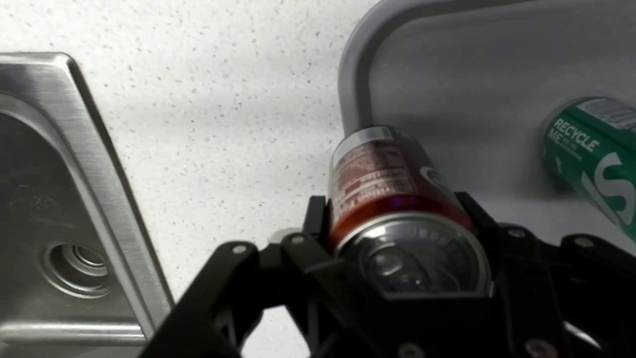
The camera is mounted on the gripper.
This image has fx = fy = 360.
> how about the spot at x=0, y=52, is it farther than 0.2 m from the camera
Yes
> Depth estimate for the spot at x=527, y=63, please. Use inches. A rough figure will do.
9 in
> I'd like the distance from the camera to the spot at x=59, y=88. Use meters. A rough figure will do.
0.26 m
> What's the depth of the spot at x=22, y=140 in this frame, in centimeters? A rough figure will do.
32 cm
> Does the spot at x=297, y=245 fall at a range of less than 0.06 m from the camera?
No
